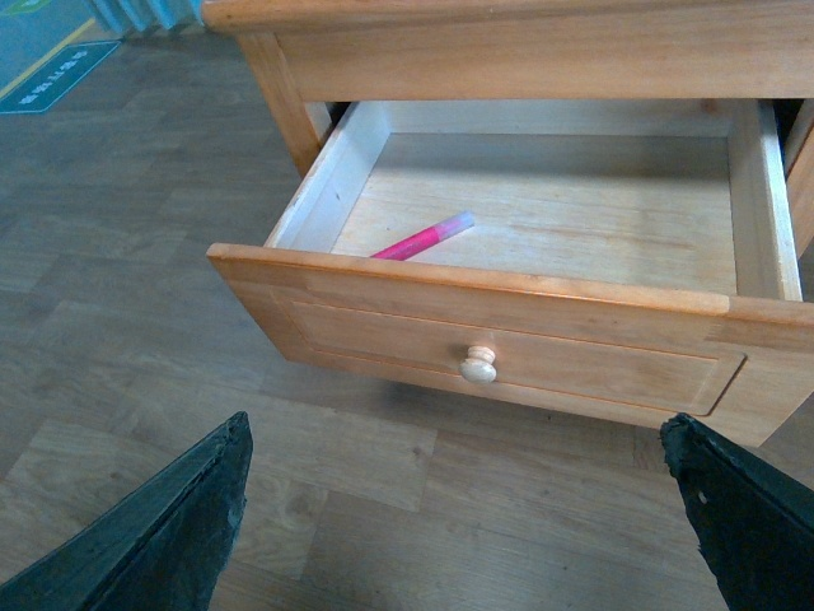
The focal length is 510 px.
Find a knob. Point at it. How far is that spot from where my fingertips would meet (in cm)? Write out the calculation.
Where the fingertips would meet: at (447, 425), depth ≈ 10.0 cm
Knob: at (476, 369), depth ≈ 32.6 cm
Forward = object depth - fingertip depth = 32.6 - 10.0 = 22.6 cm
Right of the fingertips ≈ 3.6 cm
Down from the fingertips ≈ 1.5 cm
Total distance = √(forward² + right² + down²) = √(22.6² + 3.6² + 1.5²) = 22.9 cm
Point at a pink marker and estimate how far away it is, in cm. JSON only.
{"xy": [413, 245], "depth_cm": 44.8}
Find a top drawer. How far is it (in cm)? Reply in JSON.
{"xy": [631, 229], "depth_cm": 42.0}
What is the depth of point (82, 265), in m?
1.02
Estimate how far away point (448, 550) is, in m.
0.58
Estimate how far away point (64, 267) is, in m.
1.03
